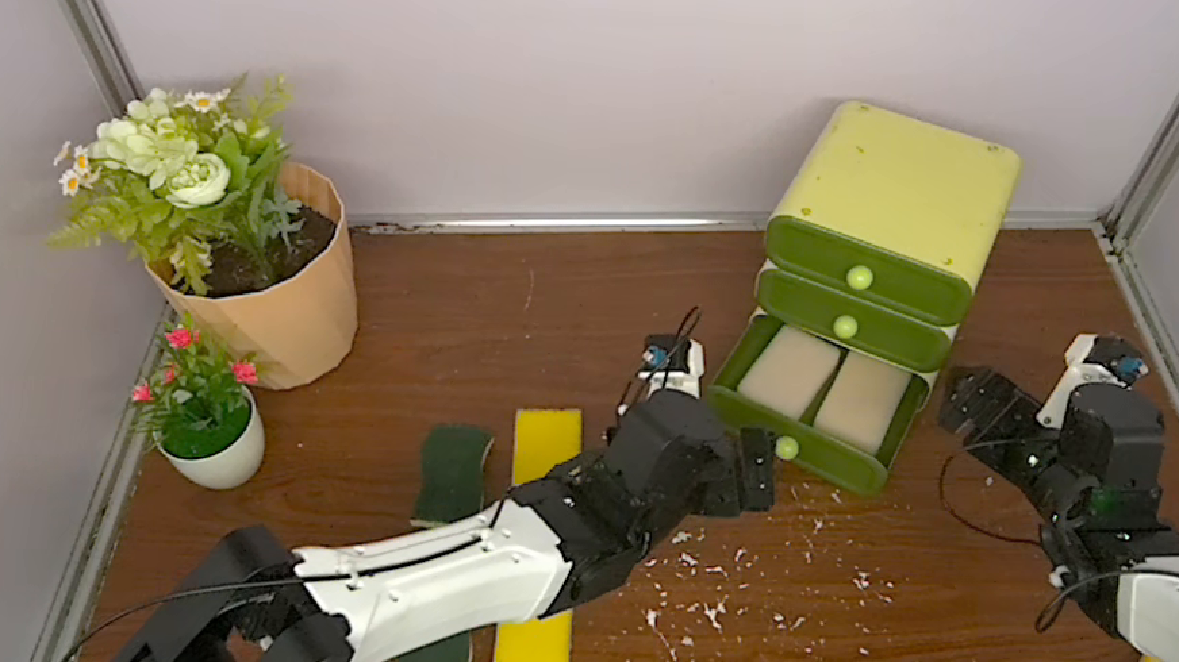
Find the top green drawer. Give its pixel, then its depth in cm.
(847, 262), 92.5 cm
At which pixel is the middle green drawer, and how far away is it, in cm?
(802, 300), 97.4 cm
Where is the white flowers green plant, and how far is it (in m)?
(196, 181), 0.843 m
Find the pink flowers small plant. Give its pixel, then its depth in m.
(200, 400), 0.955 m
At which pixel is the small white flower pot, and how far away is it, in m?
(234, 465), 0.949 m
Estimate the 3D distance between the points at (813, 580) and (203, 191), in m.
0.659
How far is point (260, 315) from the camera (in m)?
0.953
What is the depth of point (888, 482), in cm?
96.4
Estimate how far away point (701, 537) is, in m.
0.965
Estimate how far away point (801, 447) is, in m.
0.978
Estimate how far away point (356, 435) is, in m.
1.019
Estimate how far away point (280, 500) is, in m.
0.997
